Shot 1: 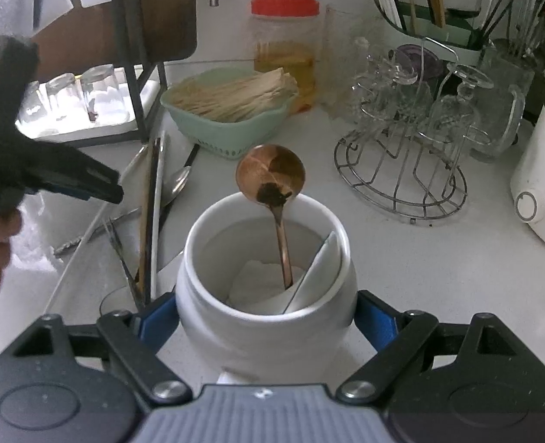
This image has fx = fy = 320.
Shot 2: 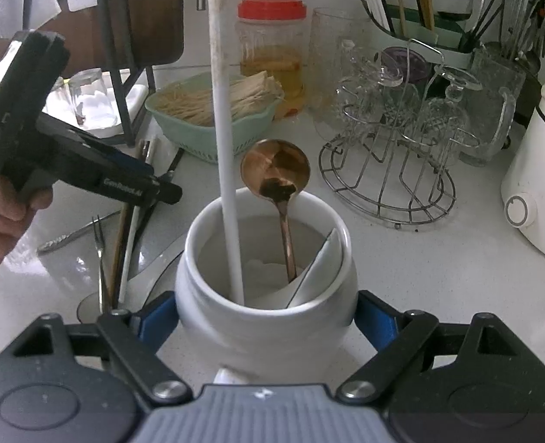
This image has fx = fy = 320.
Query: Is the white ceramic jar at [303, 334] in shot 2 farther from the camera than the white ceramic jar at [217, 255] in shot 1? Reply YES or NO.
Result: NO
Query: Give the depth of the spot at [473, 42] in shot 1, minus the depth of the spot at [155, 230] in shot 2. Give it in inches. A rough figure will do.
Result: 3 in
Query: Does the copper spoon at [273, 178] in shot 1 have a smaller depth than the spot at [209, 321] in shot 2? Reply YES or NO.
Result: NO
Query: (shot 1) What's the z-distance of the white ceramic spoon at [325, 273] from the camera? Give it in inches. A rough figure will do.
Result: 4 in
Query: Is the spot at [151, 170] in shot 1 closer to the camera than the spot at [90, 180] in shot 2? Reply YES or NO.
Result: NO
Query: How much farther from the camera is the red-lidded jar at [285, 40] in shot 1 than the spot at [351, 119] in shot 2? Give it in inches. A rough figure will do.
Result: 2 in
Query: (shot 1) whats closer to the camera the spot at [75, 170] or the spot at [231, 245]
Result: the spot at [231, 245]
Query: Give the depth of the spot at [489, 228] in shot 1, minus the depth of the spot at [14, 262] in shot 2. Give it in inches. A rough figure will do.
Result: 2 in
